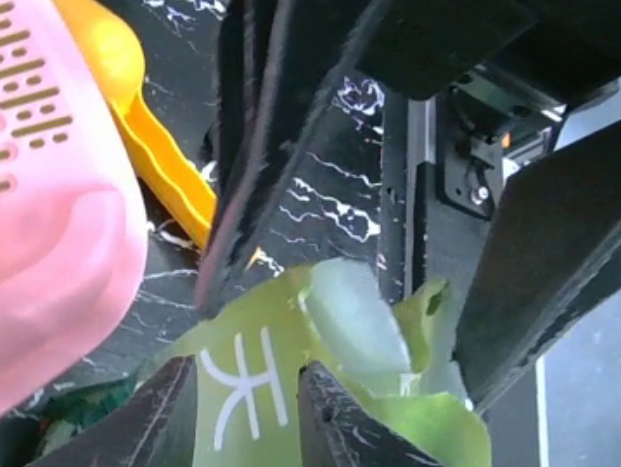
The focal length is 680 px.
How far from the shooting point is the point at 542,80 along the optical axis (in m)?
0.184

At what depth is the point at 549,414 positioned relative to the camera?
535 mm

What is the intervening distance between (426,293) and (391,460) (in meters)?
0.089

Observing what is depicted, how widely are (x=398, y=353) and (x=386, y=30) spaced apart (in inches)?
3.06

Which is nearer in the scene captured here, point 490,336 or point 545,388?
point 490,336

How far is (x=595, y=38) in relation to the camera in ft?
0.491

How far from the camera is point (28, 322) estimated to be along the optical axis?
22.7 cm

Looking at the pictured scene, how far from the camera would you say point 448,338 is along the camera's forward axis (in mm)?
174

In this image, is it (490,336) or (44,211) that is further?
(44,211)

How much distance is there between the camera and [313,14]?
0.402ft

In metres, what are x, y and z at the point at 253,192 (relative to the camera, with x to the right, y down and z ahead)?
(-0.012, -0.008, 0.138)

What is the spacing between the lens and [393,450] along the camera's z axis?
0.093 m

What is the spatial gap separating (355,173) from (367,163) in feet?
0.057

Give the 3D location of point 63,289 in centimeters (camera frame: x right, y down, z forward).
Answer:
(-9.0, 2.0, 23.9)

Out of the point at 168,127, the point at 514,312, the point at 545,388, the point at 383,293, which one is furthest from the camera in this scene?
the point at 545,388

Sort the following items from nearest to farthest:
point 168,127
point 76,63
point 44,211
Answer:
point 44,211 < point 76,63 < point 168,127

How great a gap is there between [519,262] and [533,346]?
2.3 cm

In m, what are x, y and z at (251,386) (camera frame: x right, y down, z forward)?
(-0.016, 0.042, 0.181)

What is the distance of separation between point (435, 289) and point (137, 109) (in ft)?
0.847

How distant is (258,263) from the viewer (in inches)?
16.61

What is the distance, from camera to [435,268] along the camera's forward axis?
514mm

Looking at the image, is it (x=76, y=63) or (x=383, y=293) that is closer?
(x=76, y=63)

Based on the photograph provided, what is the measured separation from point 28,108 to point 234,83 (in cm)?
13.1
